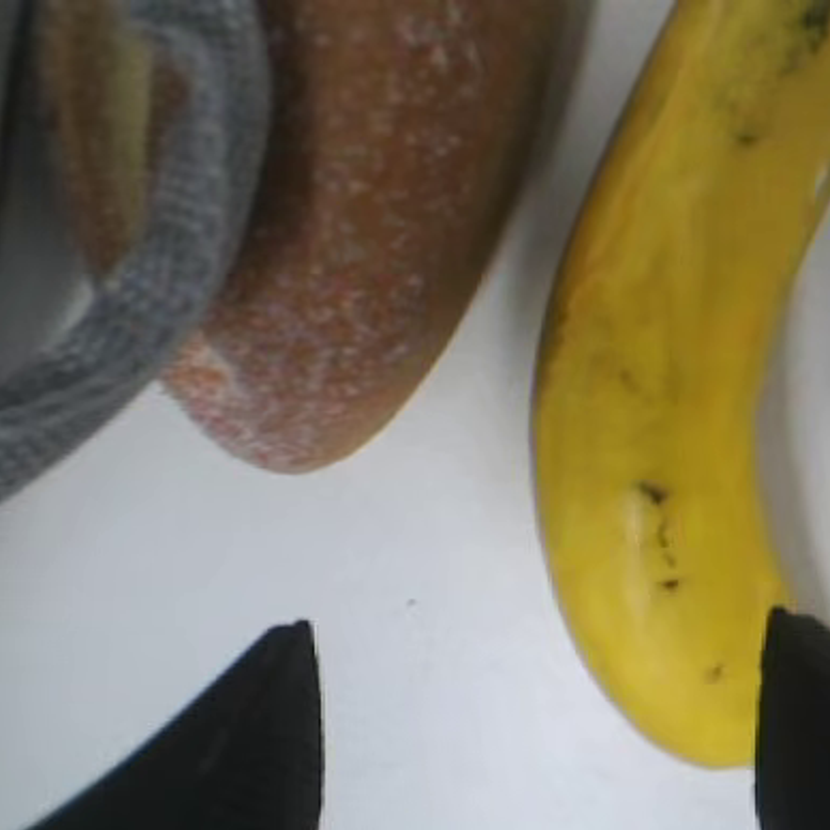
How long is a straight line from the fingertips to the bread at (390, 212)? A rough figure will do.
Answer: 7 cm
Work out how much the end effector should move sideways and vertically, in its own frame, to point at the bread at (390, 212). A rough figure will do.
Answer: 2 cm to the left; 5 cm up
